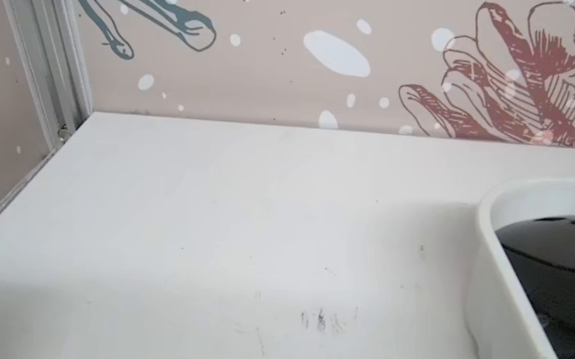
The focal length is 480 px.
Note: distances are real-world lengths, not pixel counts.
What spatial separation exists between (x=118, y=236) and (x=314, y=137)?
19.4 centimetres

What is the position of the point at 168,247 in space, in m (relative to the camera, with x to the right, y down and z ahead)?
(-0.079, 0.043, 0.308)

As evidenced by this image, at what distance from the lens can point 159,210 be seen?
1.115 feet

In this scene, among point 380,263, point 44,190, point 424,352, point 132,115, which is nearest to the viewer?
point 424,352

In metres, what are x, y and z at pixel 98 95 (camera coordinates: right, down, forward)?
(-0.200, -0.080, 0.502)

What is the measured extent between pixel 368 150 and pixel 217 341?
22.5 cm

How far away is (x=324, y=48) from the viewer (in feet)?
1.506

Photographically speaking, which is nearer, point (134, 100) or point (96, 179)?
point (96, 179)

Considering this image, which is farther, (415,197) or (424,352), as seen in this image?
(415,197)

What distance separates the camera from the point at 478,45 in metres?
0.446

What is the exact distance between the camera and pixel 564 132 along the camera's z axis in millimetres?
469

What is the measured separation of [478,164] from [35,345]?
34.3cm

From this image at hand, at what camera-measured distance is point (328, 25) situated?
1.480ft

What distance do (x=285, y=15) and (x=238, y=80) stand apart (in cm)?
7.1

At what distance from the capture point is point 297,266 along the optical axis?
0.296 m

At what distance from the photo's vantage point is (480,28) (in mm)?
440

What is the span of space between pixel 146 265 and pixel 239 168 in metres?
0.121

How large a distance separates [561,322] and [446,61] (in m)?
0.292

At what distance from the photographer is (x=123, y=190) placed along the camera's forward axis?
0.358 meters

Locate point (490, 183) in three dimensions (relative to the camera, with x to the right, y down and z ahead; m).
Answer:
(0.152, 0.006, 0.378)

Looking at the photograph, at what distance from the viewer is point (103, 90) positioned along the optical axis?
50.0 centimetres

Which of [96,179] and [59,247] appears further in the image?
[96,179]

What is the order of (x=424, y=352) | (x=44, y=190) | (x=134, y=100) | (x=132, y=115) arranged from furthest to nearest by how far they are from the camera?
(x=134, y=100) > (x=132, y=115) > (x=44, y=190) > (x=424, y=352)
